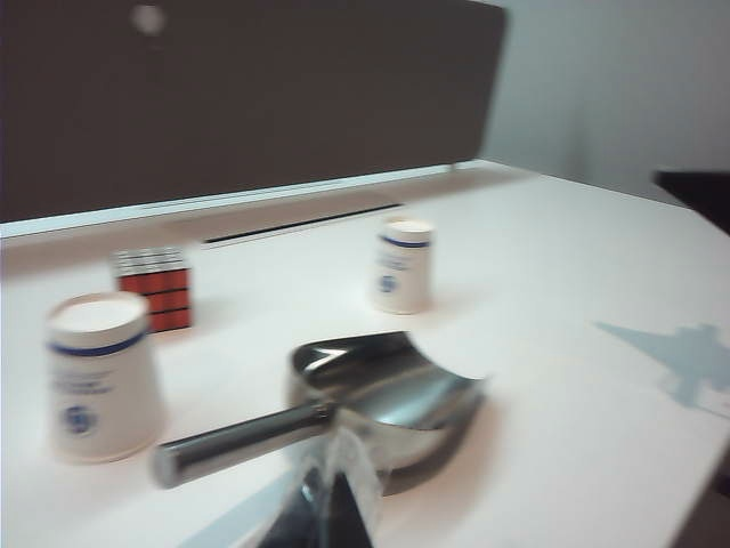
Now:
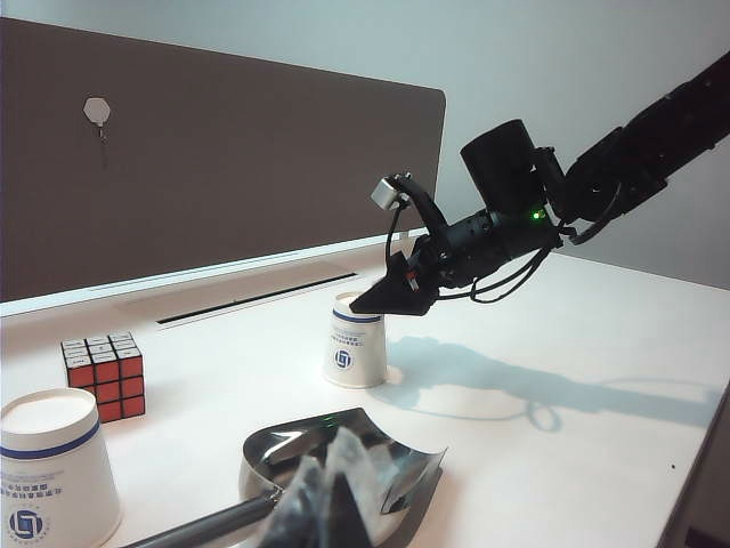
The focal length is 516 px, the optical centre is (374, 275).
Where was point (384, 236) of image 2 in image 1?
[431, 168]
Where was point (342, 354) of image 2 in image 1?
[387, 279]
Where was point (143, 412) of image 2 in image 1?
[189, 325]
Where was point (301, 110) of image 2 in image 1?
[350, 24]
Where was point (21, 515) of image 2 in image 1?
[72, 411]
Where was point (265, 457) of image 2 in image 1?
[308, 370]
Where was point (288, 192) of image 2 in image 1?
[334, 115]
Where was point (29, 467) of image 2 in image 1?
[79, 365]
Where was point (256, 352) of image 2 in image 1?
[300, 274]
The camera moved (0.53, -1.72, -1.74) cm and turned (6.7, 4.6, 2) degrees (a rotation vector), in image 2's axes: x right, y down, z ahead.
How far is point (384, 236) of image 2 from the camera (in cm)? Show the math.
In image 1: (431, 168)
Lens distortion: small
Corrected for the turn = (431, 168) rotated by (-6.7, -4.6, -2) degrees = (386, 229)
Shift in y = 229 - 236 = -7 px, too small to triangulate
Depth ~ 116.7 cm
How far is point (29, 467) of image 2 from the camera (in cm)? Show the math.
In image 1: (79, 365)
Lens distortion: small
Corrected for the turn = (79, 365) rotated by (-6.7, -4.6, -2) degrees = (16, 447)
Shift in y = 447 - 467 = -20 px
Pixels from centre = 447 - 275 = 172 px
Depth = (focal length * move down - pixels from centre * move ahead) / shift = (516 * (-1.72) - 172 * (-1.74)) / (-20) = (-887.52 - (-299.28)) / (-20) = -588.24 / (-20) = 29.4 cm
